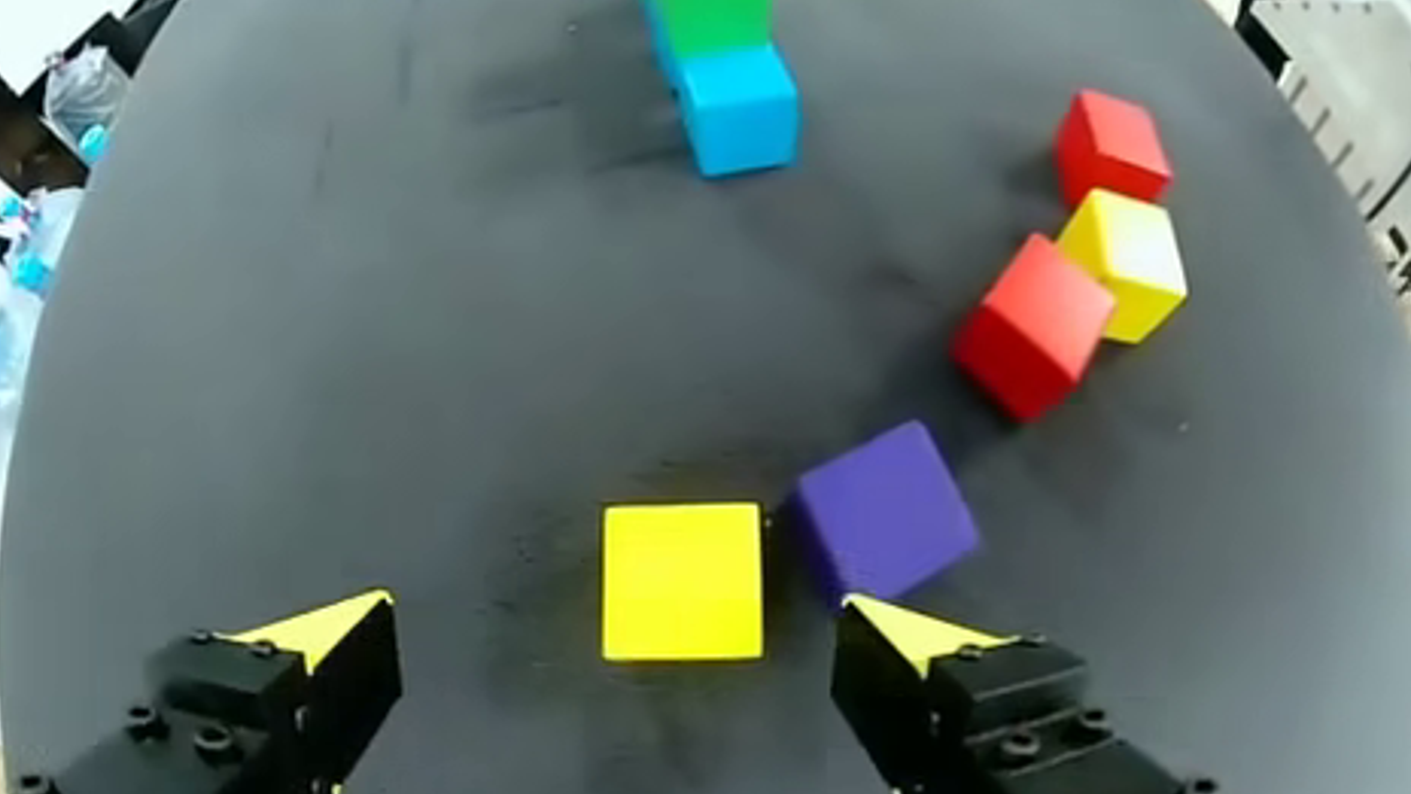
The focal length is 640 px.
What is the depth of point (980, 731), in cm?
6.1
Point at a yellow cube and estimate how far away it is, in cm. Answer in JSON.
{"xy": [682, 579], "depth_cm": 11.6}
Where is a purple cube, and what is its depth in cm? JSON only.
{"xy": [886, 509], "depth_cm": 11.5}
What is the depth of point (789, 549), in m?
0.144
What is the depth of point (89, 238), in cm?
24.2
